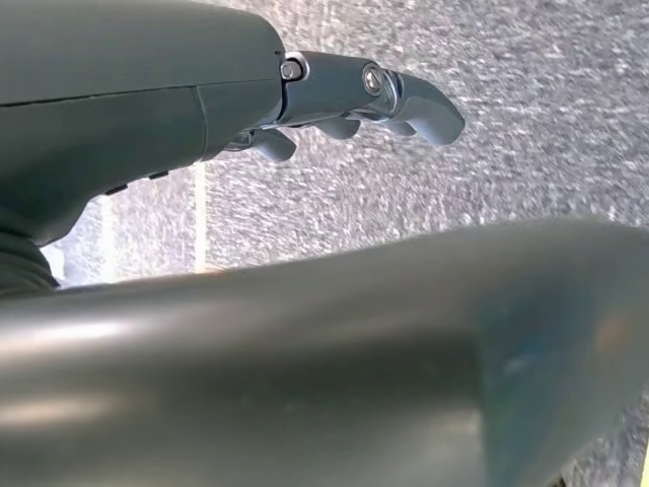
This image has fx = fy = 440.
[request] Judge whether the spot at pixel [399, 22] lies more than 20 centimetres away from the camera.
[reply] yes
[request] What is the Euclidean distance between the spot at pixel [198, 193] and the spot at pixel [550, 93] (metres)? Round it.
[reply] about 0.48 metres
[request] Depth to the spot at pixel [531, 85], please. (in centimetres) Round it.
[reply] about 37 centimetres
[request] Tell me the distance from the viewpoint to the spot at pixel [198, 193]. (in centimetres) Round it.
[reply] about 65 centimetres
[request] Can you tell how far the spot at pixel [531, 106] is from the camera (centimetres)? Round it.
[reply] about 37 centimetres
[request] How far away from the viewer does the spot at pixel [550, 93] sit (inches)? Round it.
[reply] about 14 inches
